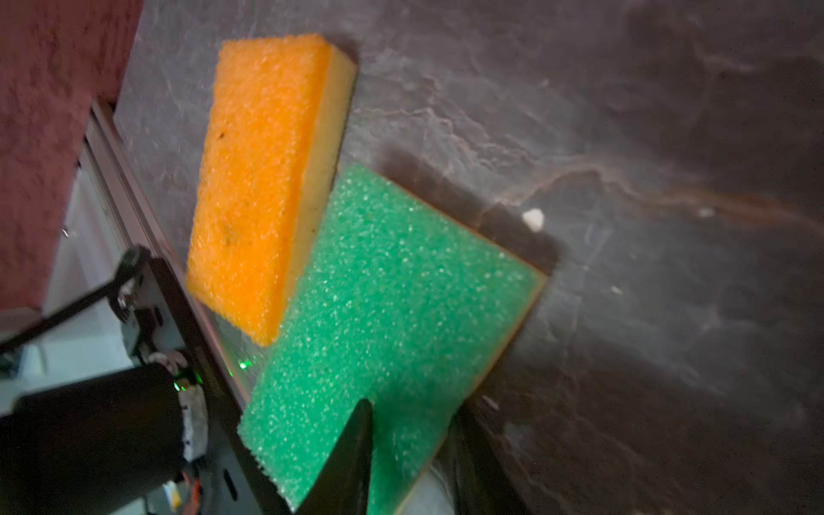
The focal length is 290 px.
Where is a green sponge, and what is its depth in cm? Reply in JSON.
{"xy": [410, 303], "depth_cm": 8.7}
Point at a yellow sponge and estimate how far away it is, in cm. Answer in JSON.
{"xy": [284, 81], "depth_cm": 11.6}
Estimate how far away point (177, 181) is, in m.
0.20
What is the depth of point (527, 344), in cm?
8.9
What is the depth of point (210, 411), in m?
0.15
